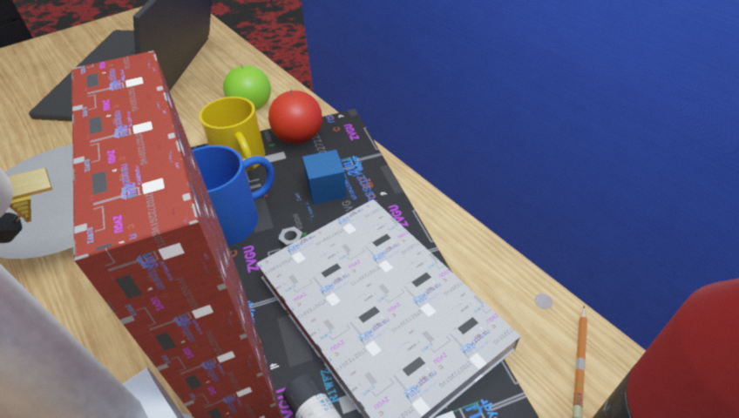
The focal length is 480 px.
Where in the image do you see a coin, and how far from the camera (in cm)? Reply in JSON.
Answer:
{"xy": [543, 301], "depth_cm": 53.5}

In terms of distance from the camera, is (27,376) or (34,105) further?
(34,105)

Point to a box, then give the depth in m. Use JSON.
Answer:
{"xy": [161, 241], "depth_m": 0.232}

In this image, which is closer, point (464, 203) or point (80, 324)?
point (80, 324)

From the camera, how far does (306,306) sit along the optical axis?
507 mm

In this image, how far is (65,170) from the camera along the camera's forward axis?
704 mm

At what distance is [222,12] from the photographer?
264.3 centimetres

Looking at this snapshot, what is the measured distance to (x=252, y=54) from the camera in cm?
93.9

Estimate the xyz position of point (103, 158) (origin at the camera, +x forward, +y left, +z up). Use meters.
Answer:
(0.267, 0.147, 0.028)

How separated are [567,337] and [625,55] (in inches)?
16.96

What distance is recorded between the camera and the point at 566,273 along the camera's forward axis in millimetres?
1006

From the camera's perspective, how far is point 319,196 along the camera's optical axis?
64.2 centimetres

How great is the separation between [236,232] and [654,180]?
627 mm

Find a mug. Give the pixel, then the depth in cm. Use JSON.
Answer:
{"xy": [236, 133], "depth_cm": 64.7}

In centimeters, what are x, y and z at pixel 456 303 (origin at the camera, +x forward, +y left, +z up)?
(50.4, -9.0, -9.8)

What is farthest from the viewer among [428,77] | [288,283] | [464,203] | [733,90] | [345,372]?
[464,203]

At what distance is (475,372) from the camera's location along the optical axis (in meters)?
0.452

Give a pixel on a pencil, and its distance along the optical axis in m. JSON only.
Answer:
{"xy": [580, 366], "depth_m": 0.476}

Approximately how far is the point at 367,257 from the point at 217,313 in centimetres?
27.9

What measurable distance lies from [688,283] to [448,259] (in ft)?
1.549

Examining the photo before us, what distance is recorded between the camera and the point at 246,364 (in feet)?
1.098
